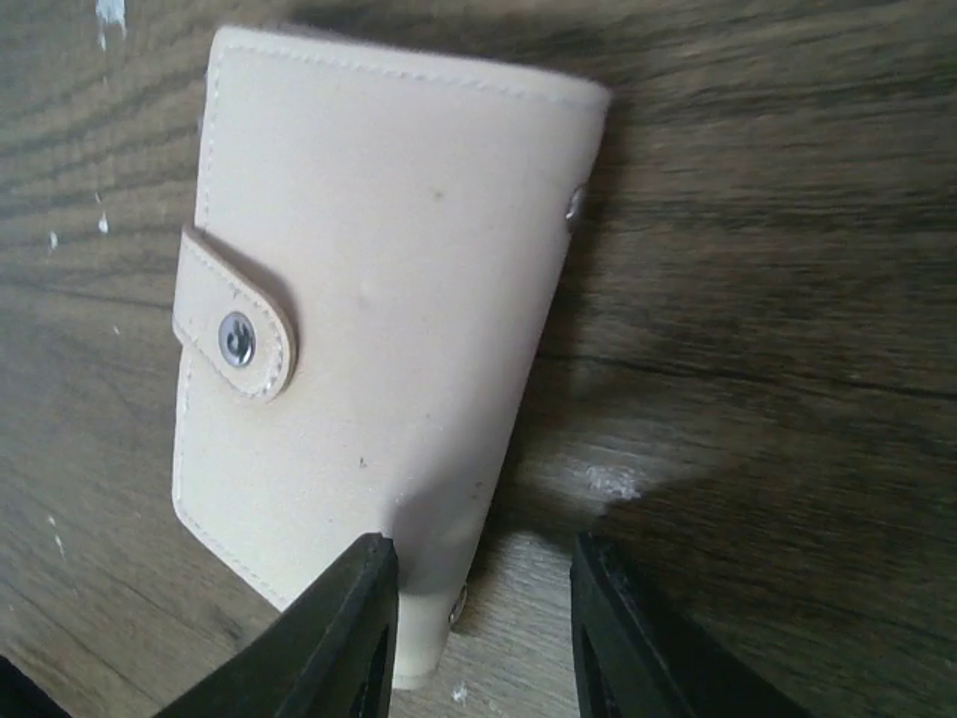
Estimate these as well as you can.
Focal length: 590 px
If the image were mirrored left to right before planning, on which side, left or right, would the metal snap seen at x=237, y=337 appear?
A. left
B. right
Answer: B. right
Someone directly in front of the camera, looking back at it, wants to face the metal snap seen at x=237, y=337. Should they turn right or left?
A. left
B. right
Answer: B. right
